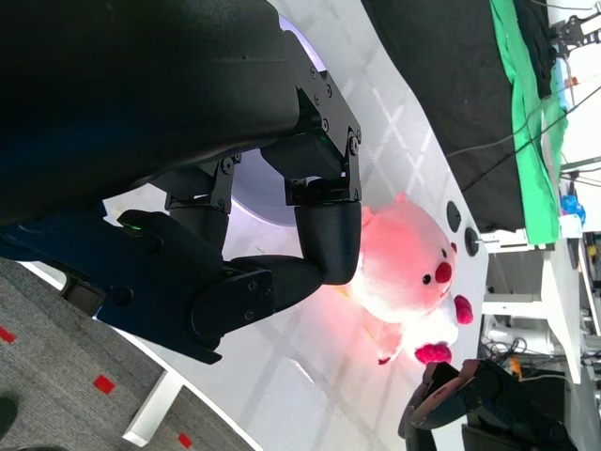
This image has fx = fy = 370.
estimated depth of the surface at (166,355): 10 inches
the doll at (412,272) distance from viewpoint: 14 inches
depth to the surface at (374,298): 14 inches
lens-to-surface at (271,216) distance: 13 inches
far object the surface at (420,333) vs the surface at (271,194): the surface at (420,333)
